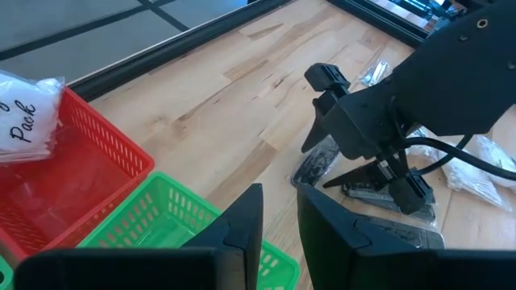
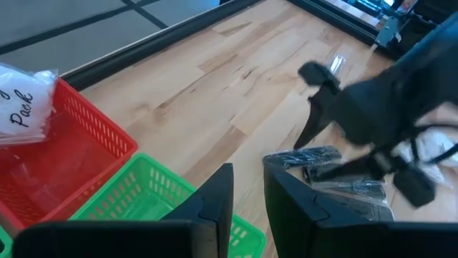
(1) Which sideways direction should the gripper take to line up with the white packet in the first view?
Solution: left
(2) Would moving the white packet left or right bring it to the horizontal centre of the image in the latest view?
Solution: right
